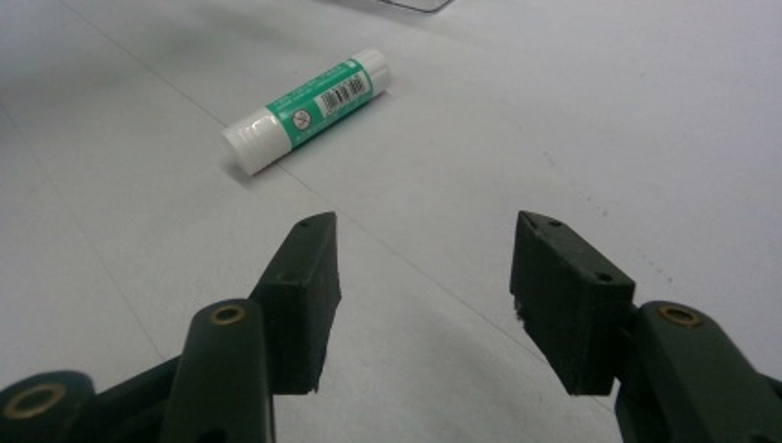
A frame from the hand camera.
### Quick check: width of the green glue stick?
Roughly 2.3 cm

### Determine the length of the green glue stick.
Roughly 9.3 cm

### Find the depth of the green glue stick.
Roughly 19.5 cm

